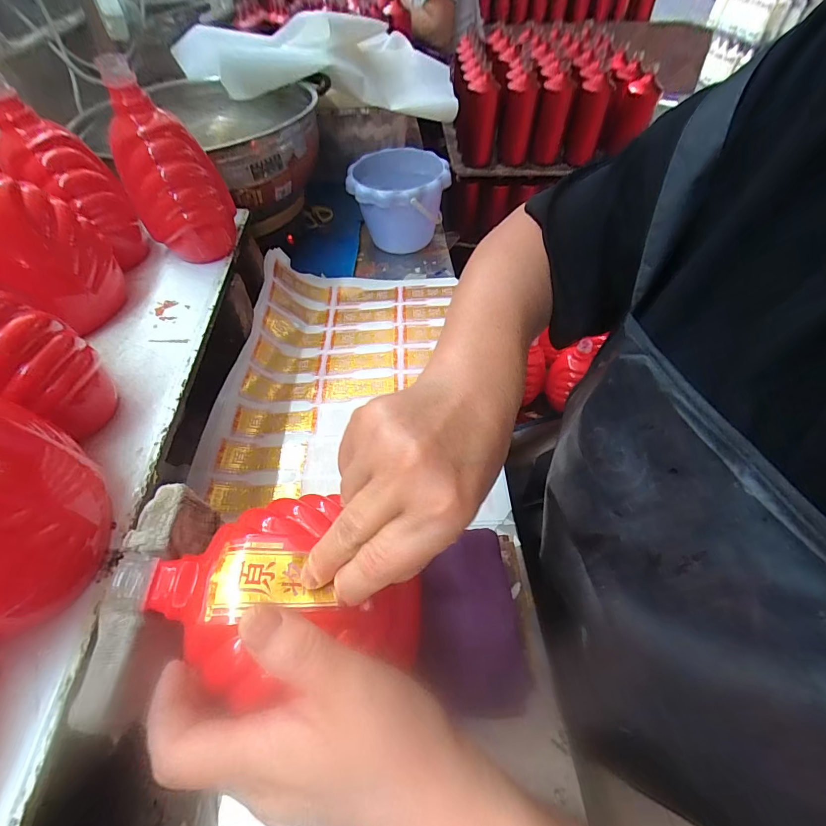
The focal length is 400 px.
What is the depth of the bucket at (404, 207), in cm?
66.6
